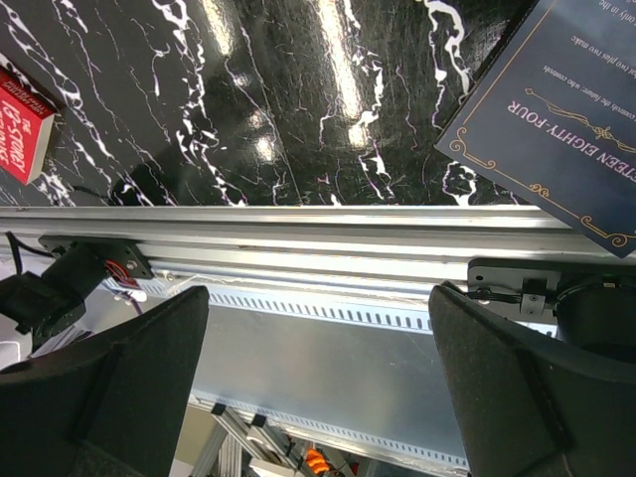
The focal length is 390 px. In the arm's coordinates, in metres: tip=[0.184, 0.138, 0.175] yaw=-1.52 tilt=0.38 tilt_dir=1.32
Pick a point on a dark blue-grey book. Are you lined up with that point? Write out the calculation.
Dark blue-grey book: pixel (544, 126)
Where the gripper would land: (408, 110)
Error right in the picture ≈ 0.082 m
Error up in the picture ≈ 0.010 m, ignoring height (the point only appears below the landing spot because of the viewpoint)
Picture right, in the arm's axes = (cos(yaw), sin(yaw)) = (cos(-1.52), sin(-1.52)) = (0.051, -0.999)
Picture up, in the arm's axes = (-sin(yaw), cos(yaw)) = (0.999, 0.051)
Move = error right × picture right + error up × picture up = 0.082 × (0.051, -0.999) + 0.010 × (0.999, 0.051) = (0.014, -0.081) m
Goal = tip + move = (0.184, 0.138) + (0.014, -0.081) = (0.198, 0.057) m
Length of the move = √(0.014² + (-0.081)²) = 0.082 m
Lined up (within 0.02 m)? 0.082 ≥ 0.02, so no
